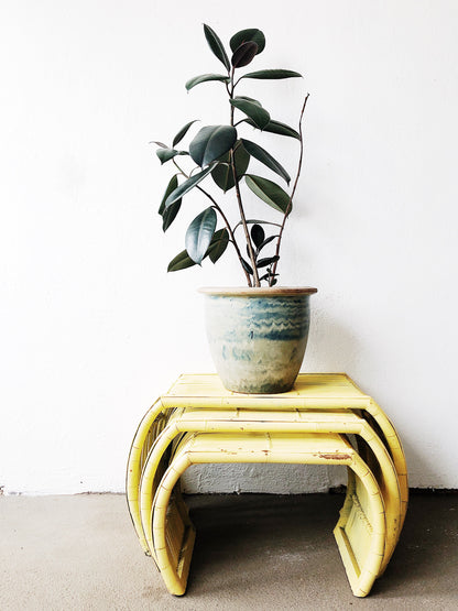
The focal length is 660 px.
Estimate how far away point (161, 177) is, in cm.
166.0
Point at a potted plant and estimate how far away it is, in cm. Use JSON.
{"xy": [224, 161], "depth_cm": 148.3}
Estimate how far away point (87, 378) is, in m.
1.72
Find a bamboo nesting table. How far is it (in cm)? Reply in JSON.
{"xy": [268, 439], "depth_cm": 132.4}
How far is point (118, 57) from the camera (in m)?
1.65
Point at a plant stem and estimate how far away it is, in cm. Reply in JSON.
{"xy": [239, 195], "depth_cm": 147.1}
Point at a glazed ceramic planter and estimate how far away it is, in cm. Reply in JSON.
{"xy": [258, 336], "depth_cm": 137.8}
